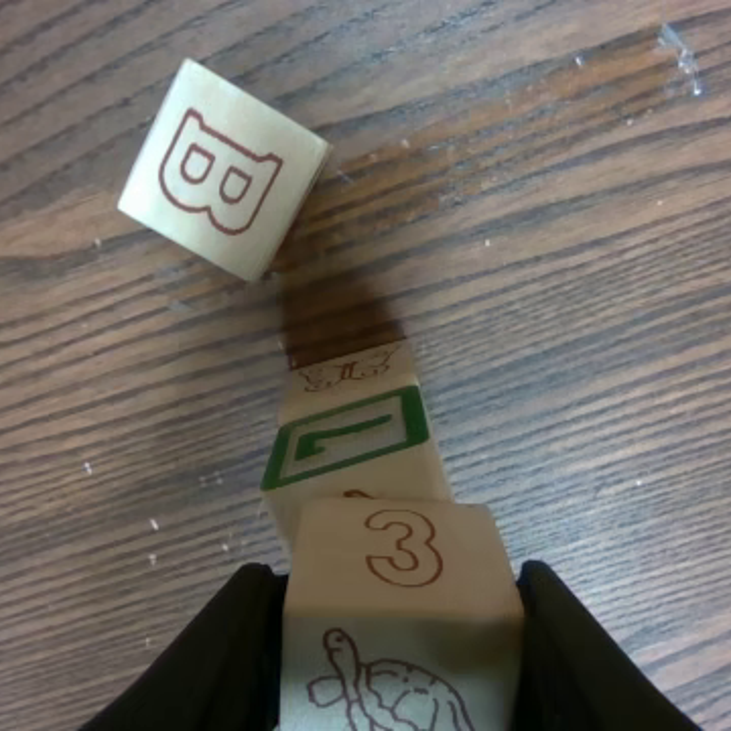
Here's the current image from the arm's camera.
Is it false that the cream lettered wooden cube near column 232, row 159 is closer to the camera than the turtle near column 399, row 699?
Yes.
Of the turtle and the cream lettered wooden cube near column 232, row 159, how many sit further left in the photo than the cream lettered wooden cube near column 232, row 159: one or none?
None.
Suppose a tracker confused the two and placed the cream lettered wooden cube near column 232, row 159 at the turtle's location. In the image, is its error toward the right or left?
Right.
